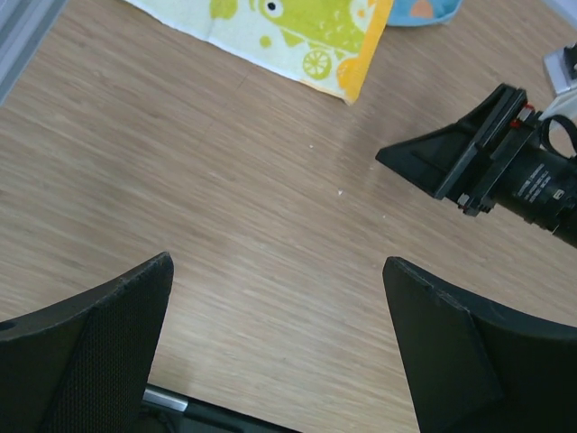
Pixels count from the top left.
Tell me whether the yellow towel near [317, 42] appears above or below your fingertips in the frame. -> above
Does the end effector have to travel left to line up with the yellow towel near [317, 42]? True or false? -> false
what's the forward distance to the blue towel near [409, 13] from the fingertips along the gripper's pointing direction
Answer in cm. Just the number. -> 39.3
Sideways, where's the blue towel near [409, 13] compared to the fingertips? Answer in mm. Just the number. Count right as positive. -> 157
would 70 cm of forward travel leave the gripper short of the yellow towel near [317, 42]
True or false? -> false
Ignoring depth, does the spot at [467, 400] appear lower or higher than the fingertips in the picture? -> lower
